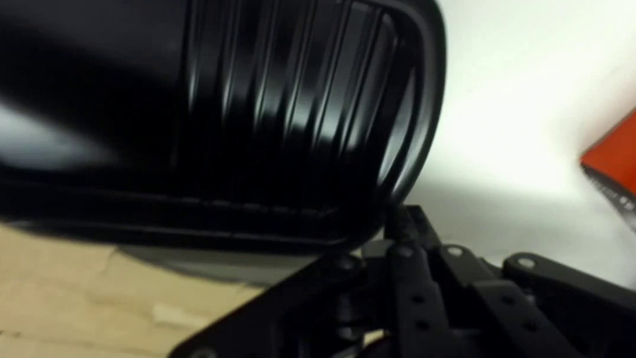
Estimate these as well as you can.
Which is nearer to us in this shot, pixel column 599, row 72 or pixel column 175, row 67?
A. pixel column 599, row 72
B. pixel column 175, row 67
B. pixel column 175, row 67
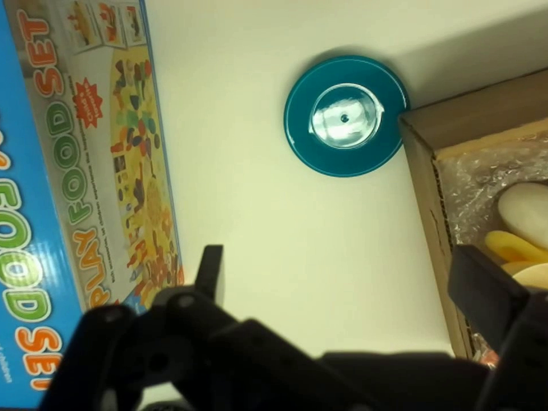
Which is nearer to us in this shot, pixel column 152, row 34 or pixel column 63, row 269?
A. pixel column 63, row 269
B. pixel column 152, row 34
A. pixel column 63, row 269
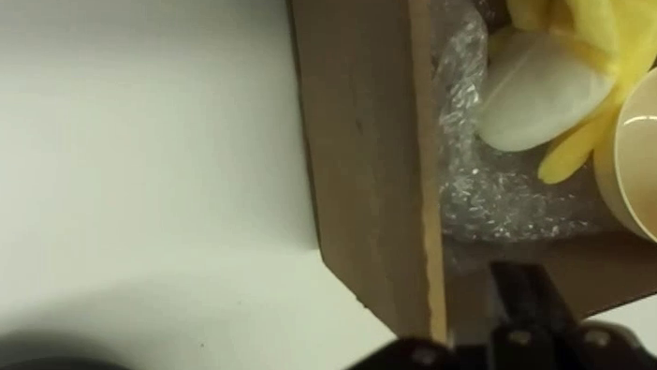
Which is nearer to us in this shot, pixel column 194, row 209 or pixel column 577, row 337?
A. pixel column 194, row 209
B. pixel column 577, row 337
B. pixel column 577, row 337
